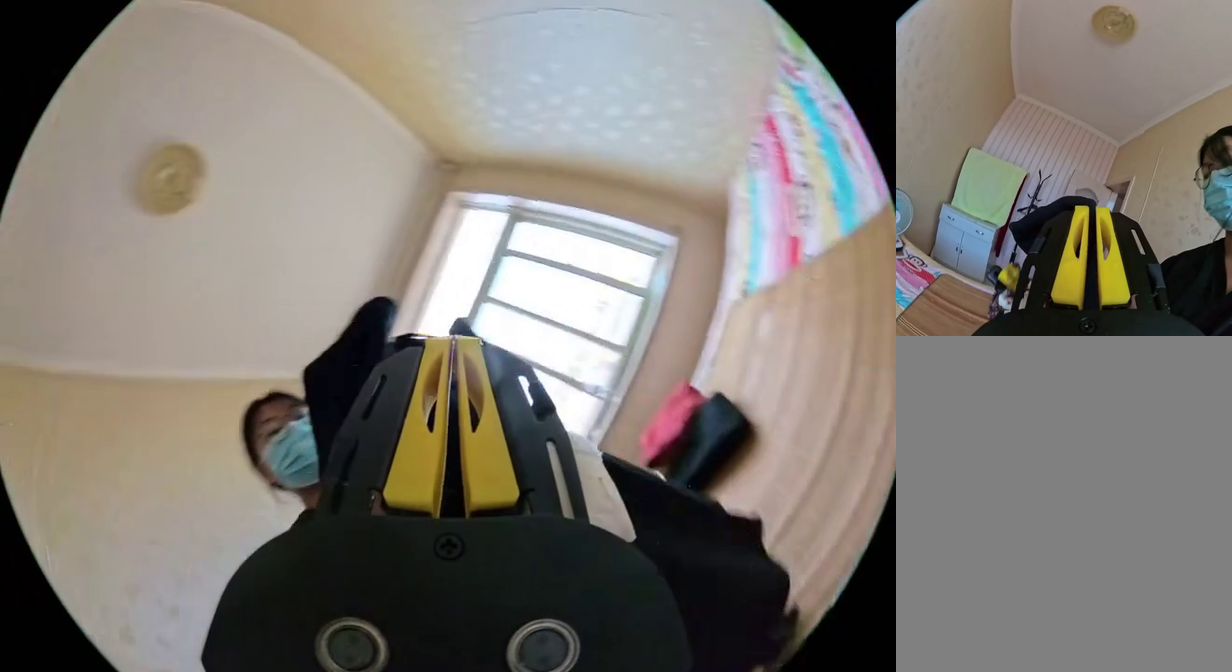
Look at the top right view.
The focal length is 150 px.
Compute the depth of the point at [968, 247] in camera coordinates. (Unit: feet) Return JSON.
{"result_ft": 4.9}

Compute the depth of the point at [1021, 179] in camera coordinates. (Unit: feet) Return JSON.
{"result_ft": 6.5}

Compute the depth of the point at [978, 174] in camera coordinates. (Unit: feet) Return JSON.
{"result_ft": 6.3}

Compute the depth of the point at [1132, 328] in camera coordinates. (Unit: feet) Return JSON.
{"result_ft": 0.1}

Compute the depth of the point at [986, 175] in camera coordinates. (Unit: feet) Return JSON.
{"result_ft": 6.3}

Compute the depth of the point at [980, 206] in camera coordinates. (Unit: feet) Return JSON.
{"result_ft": 5.8}

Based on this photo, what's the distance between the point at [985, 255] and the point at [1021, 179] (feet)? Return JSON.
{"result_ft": 3.5}

